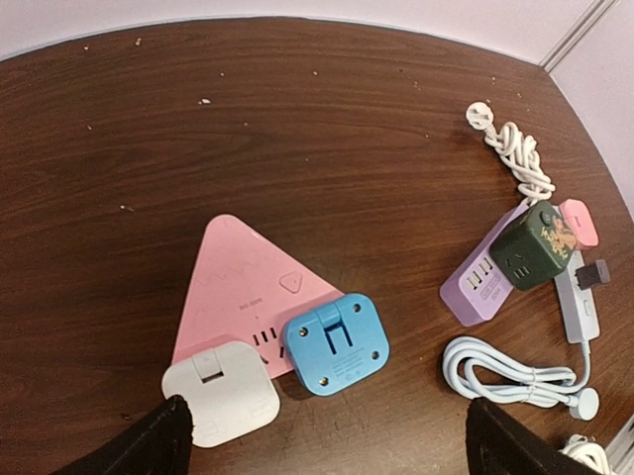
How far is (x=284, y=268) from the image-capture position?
0.742 ft

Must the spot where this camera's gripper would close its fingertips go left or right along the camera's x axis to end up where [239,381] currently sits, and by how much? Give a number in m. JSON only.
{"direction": "left", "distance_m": 0.053}

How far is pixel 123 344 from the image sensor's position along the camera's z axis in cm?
21.4

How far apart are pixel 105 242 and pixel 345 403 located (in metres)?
0.235

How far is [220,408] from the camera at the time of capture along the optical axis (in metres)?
0.178

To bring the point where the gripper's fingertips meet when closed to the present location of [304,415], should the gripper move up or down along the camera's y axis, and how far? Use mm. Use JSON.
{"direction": "down", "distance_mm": 74}

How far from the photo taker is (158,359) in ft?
0.716

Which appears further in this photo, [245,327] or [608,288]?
[608,288]

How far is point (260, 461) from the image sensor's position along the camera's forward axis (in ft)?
0.685

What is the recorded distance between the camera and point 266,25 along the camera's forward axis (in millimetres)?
389

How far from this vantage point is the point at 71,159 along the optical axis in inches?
9.97

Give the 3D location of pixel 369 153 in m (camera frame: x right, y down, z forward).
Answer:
(0.045, -0.097, 0.338)

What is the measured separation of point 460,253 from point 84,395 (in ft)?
1.184

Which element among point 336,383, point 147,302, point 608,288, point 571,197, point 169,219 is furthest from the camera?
point 571,197

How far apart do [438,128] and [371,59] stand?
13.6cm

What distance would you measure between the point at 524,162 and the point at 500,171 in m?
0.035

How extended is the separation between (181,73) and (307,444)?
15.43 inches

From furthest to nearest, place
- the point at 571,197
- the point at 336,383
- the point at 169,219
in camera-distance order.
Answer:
the point at 571,197 → the point at 169,219 → the point at 336,383

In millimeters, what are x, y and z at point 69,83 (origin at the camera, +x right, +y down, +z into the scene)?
(-304, -194, 283)

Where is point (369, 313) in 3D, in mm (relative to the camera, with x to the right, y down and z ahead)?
(30, 45, 222)

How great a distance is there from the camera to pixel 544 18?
0.485 metres

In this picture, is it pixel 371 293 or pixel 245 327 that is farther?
pixel 371 293

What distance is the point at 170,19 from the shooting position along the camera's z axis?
1.181ft

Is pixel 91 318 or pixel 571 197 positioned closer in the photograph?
pixel 91 318

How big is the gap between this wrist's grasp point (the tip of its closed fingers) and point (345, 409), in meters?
0.164

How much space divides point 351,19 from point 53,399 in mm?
613

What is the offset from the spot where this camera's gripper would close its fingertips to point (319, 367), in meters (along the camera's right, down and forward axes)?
(-0.005, 0.024, 0.111)
